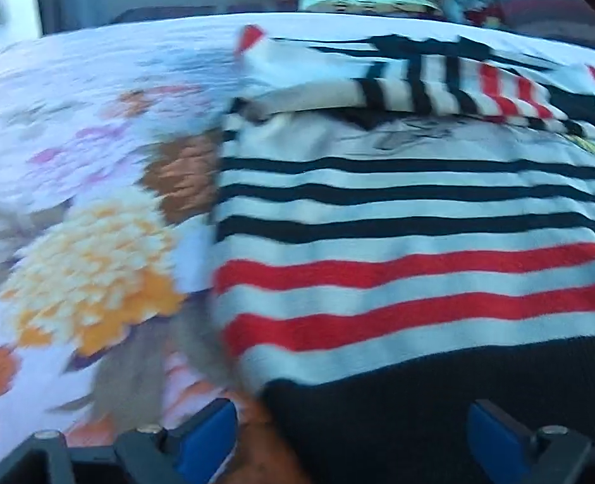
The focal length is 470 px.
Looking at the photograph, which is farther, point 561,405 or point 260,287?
point 260,287

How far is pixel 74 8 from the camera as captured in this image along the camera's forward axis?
1.666 meters

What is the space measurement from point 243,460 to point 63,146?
0.297 metres

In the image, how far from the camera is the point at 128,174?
308 millimetres

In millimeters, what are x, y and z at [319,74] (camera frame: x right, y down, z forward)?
(18, -158, 425)

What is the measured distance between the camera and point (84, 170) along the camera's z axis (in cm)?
31.5

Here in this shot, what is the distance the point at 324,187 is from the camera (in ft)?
0.931

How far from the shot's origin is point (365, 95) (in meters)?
0.344

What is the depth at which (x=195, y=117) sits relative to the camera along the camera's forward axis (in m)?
0.376

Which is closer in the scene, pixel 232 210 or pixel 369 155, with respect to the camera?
pixel 232 210

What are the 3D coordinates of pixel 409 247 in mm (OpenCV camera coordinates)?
(59, 3, 245)

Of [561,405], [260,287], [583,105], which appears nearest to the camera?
[561,405]

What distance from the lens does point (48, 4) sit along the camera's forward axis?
1.632 metres

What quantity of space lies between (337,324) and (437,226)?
0.312ft

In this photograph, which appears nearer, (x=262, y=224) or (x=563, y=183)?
(x=262, y=224)

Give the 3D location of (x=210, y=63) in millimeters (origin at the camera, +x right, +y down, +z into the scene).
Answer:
(-98, -195, 486)

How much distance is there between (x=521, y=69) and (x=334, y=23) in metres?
0.270

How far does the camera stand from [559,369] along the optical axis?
0.181 metres

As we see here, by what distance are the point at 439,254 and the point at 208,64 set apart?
35.7 centimetres

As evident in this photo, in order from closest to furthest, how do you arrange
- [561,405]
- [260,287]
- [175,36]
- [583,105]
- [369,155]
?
[561,405], [260,287], [369,155], [583,105], [175,36]

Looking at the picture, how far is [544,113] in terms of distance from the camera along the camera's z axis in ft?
1.202

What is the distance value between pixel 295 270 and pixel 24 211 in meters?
0.193

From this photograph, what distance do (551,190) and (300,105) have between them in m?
0.191
